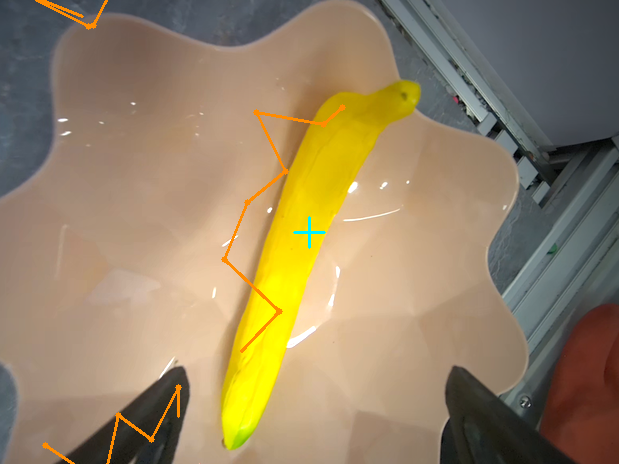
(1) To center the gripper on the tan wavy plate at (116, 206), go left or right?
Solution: left
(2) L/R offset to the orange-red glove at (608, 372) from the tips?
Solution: right 0.24m
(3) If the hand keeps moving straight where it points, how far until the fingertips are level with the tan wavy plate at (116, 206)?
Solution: 0.06m
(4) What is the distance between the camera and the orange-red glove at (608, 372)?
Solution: 0.22m
